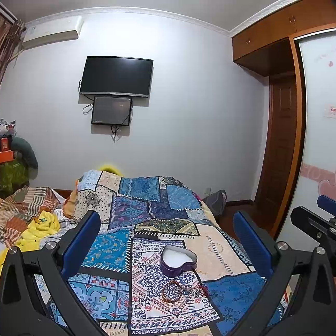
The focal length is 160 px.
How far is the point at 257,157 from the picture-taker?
2.092 m

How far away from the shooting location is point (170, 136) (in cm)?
171.1

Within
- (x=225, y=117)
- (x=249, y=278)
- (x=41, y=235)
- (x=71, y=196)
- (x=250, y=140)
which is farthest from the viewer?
(x=250, y=140)

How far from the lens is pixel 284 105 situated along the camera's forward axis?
158.4 cm

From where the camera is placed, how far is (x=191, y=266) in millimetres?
361

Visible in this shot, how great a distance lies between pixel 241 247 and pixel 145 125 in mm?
1448

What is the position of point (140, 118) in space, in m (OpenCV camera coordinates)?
(-0.289, -0.514, 1.587)

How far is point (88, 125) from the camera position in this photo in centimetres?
146.5

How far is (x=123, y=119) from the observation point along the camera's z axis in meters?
1.473

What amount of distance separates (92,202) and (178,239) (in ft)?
1.534

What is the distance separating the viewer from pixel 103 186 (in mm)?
845

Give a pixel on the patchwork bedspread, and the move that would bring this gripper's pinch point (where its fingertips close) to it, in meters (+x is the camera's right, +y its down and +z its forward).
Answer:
(217, 247), offset (0.170, 0.237, 0.341)

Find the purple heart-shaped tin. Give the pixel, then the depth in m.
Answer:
[178,259], 0.376 m

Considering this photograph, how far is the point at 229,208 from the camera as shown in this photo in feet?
6.892

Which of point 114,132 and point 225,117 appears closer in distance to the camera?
point 114,132

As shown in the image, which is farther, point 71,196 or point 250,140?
point 250,140

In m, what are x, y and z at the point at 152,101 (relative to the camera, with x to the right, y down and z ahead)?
(-0.156, -0.709, 1.572)

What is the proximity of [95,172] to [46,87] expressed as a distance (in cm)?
132.5

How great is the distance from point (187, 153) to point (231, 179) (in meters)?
0.778
